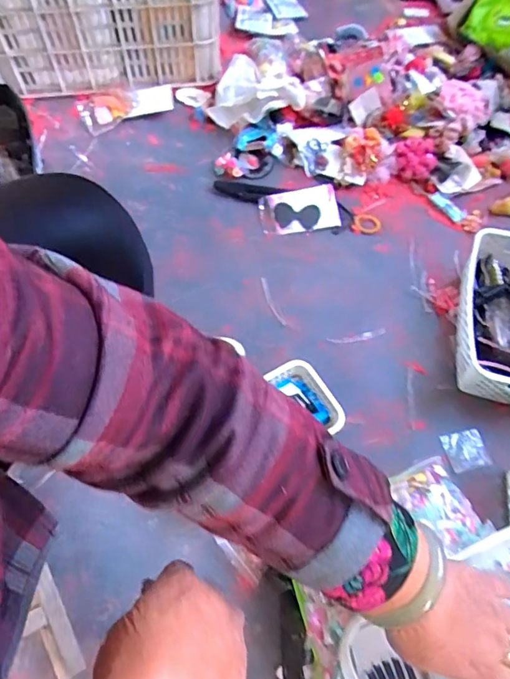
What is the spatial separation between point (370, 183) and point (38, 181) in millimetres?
756

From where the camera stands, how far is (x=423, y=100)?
102.1cm

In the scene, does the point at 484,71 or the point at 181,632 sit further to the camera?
the point at 484,71

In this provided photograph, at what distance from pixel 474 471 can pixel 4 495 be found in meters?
0.679

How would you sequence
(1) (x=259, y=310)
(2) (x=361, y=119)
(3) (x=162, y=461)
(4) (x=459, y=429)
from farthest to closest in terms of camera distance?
(2) (x=361, y=119)
(1) (x=259, y=310)
(4) (x=459, y=429)
(3) (x=162, y=461)

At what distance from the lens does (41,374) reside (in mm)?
194

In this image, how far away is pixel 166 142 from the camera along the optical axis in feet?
3.423

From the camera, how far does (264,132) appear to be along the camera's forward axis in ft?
3.302

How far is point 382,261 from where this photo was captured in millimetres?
924

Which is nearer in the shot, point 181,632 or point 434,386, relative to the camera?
point 181,632

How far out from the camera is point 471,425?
0.792m

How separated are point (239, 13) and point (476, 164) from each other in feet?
2.222

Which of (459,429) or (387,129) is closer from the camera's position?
(459,429)

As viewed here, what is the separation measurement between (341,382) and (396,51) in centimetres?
69.1

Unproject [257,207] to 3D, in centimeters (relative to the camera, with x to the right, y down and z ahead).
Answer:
(0.4, -25.6, 95.1)

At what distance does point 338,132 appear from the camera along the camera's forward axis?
1037mm

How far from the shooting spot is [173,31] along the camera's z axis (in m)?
0.961

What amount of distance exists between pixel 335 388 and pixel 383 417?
0.090 meters

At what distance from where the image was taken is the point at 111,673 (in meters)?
0.224

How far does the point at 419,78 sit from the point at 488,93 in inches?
6.92

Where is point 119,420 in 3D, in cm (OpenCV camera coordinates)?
(-6.1, 3.7, 22.2)

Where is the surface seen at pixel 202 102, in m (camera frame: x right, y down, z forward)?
(-0.116, -0.520, 1.076)

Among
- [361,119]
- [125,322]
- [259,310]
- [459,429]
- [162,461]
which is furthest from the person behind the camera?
[361,119]
